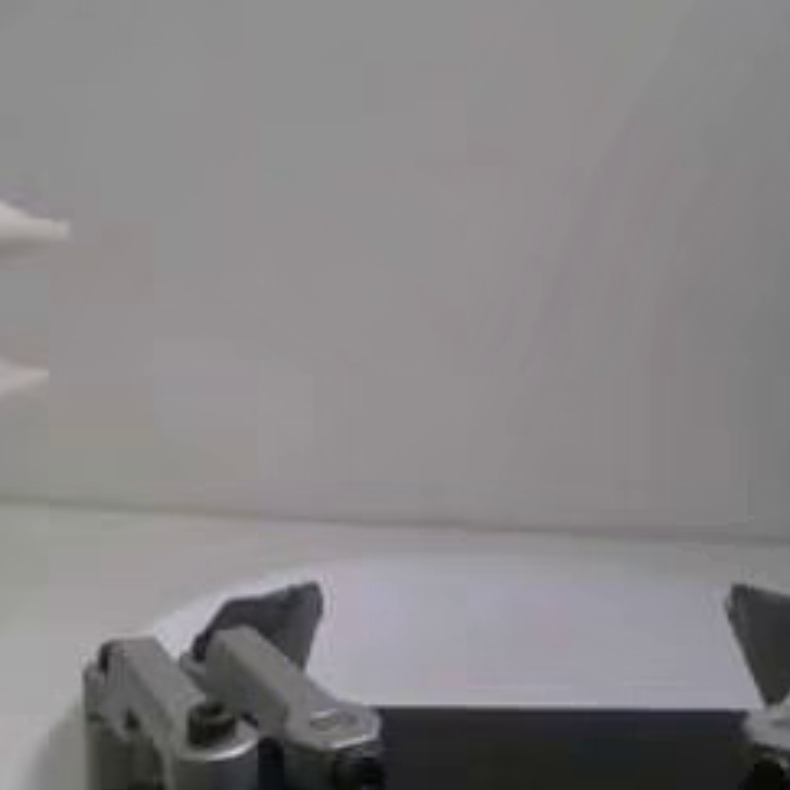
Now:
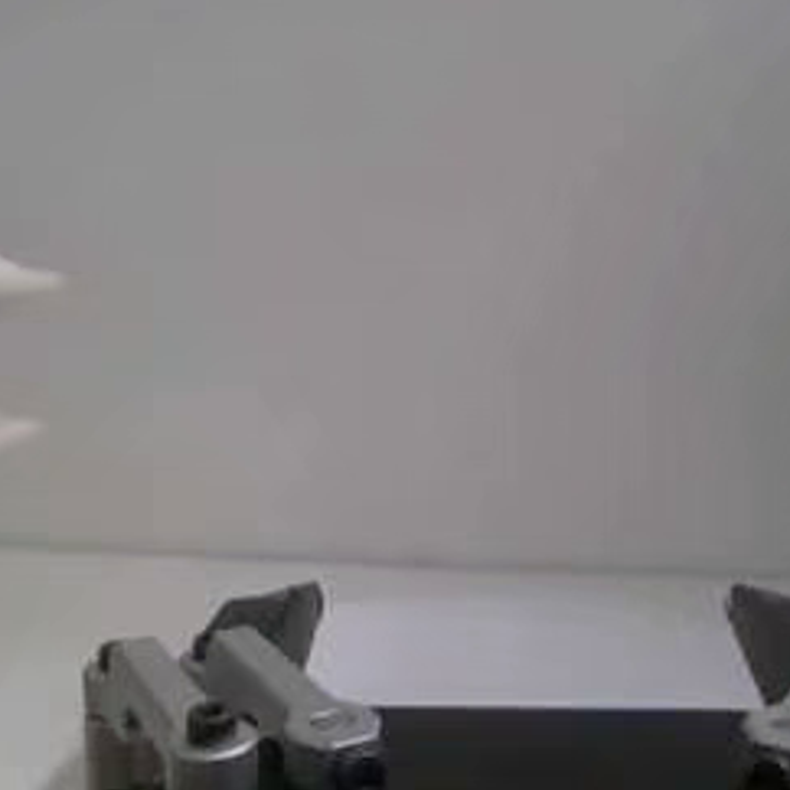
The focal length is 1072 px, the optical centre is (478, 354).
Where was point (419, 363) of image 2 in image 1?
[428, 324]
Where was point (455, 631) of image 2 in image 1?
[462, 589]
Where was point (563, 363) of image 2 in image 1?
[572, 325]
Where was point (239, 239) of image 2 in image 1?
[248, 198]
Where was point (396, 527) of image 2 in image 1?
[404, 487]
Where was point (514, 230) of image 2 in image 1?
[524, 190]
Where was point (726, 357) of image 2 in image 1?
[736, 320]
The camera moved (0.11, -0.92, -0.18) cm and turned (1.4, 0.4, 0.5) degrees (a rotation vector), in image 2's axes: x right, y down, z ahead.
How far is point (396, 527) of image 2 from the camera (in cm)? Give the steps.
Same point in image 1: (404, 487)
Lens distortion: small
Corrected for the turn = (404, 487) rotated by (-1.4, -0.4, -0.5) degrees = (397, 514)
Parallax in y = 514 - 527 = -13 px
Pixels from centre = 514 - 354 = 160 px
Depth = (focal length * move down - pixels from centre * move ahead) / parallax = (1072 * (-0.92) - 160 * (-0.18)) / (-13) = (-986.24 - (-28.8)) / (-13) = -957.44 / (-13) = 73.6 cm
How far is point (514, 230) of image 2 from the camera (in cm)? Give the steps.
Same point in image 1: (524, 190)
Lens distortion: small
Corrected for the turn = (524, 190) rotated by (-1.4, -0.4, -0.5) degrees = (515, 216)
Parallax in y = 216 - 230 = -14 px
Pixels from centre = 216 - 354 = -138 px
Depth = (focal length * move down - pixels from centre * move ahead) / parallax = (1072 * (-0.92) - (-138) * (-0.18)) / (-14) = (-986.24 - 24.84) / (-14) = -1011.08 / (-14) = 72.2 cm
